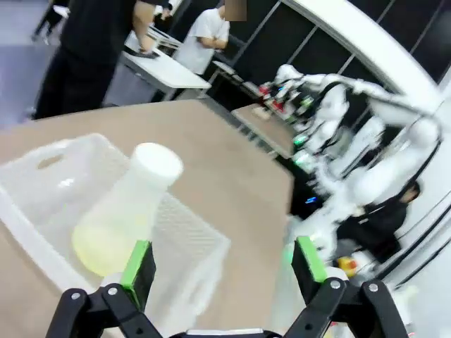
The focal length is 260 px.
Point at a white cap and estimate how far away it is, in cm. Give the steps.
Position in the image: (153, 160)
Opposite edges: (137, 146), (176, 179)
Size in pixels = √((176 - 137)² + (179 - 146)²) = 51 px
Physical size ≈ 5.3 cm
Depth = focal length × physical size / size in pixels = 260 × 5.3 / 51 = 27.0 cm
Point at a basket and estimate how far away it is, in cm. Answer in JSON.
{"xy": [51, 186], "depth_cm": 32.0}
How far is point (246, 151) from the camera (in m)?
1.033
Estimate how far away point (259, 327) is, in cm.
37.7
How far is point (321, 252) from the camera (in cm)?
97.6
